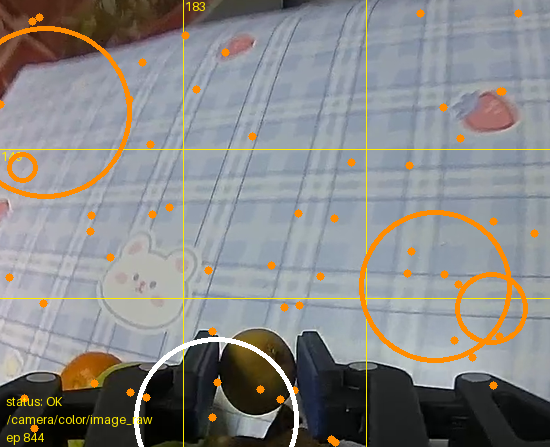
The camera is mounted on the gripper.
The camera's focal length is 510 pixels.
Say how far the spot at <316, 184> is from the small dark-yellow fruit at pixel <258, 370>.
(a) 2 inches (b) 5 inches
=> (b) 5 inches
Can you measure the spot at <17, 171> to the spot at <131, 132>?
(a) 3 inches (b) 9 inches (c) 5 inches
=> (c) 5 inches
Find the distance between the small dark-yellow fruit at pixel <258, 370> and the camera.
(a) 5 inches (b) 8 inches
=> (a) 5 inches
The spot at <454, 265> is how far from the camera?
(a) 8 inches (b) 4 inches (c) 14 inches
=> (a) 8 inches
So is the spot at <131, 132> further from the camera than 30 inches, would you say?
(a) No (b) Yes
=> (a) No
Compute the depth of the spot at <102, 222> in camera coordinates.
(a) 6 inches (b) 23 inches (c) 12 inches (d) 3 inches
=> (c) 12 inches
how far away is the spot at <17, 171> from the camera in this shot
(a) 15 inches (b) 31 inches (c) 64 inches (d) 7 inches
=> (a) 15 inches
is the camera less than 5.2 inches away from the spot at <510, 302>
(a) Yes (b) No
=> (b) No
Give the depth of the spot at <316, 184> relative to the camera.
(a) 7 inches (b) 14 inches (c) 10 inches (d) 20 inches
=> (c) 10 inches
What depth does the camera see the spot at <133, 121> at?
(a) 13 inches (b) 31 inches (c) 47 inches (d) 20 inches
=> (a) 13 inches
